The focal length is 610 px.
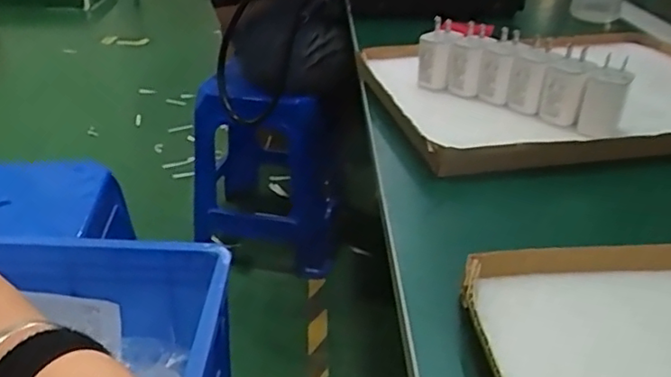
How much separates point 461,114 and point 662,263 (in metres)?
0.261

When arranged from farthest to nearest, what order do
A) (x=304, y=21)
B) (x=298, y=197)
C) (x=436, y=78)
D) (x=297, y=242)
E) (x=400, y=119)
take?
(x=298, y=197), (x=297, y=242), (x=304, y=21), (x=436, y=78), (x=400, y=119)

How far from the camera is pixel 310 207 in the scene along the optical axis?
6.527 feet

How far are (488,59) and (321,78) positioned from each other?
1012 millimetres

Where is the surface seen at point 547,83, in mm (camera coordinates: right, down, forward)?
(175, -87, 500)

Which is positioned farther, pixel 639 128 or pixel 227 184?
pixel 227 184

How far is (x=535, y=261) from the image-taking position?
33.2cm

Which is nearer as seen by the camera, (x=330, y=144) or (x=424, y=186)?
(x=424, y=186)

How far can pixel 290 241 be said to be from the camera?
163.9 centimetres

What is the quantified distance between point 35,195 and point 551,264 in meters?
1.080

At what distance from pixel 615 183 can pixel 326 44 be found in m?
1.127

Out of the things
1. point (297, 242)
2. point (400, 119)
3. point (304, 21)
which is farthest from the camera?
point (297, 242)

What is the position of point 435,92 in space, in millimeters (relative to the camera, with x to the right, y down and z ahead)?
(97, -93, 587)

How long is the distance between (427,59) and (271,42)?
0.995 metres

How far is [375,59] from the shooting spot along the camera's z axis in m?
0.666

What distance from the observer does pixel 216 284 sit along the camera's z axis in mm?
730

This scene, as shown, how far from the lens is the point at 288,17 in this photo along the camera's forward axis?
4.813 feet

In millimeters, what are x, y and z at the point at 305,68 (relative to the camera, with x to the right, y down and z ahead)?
(-76, -303, 1526)

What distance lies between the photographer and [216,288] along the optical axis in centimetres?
73.0

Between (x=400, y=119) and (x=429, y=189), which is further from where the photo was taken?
(x=400, y=119)

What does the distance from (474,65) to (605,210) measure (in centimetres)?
17.9

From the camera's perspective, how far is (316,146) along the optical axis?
1.792 m

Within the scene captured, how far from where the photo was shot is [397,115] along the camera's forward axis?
0.507 meters
